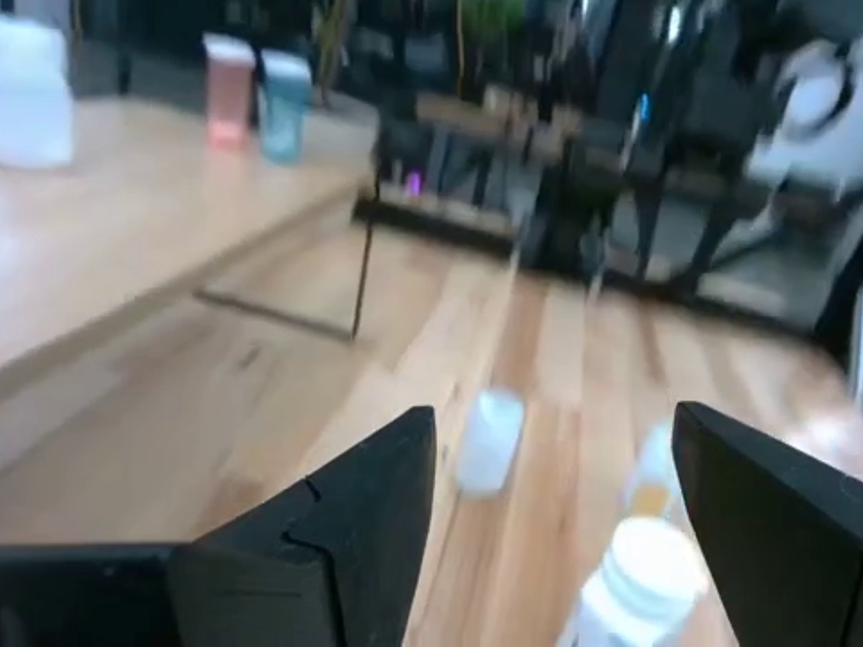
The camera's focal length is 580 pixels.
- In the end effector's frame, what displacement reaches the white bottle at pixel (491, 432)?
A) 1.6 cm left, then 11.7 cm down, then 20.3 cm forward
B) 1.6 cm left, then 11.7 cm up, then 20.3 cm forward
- A
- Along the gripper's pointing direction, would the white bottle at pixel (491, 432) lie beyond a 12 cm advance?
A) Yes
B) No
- A
